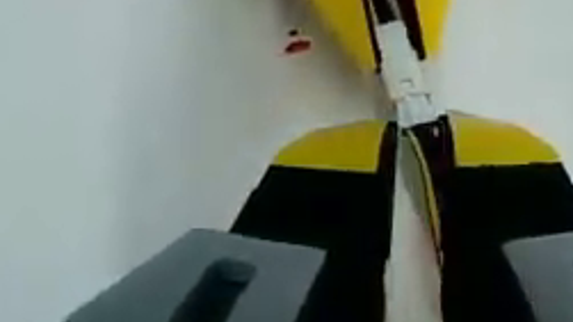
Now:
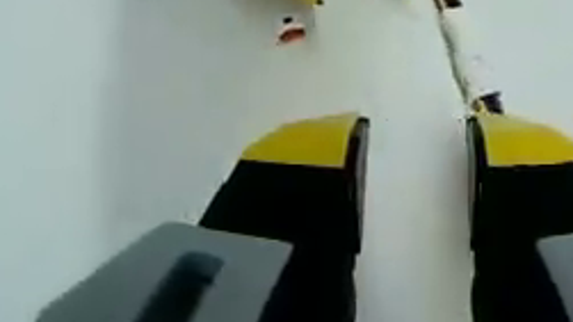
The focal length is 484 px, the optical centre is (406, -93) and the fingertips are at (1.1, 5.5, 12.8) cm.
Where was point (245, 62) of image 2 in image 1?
[258, 70]
